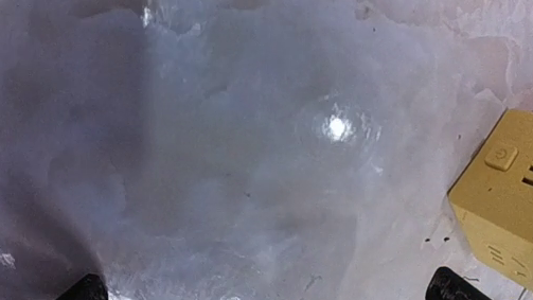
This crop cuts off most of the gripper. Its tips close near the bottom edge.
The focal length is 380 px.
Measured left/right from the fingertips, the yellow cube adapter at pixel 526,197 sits 0.103 m to the right.
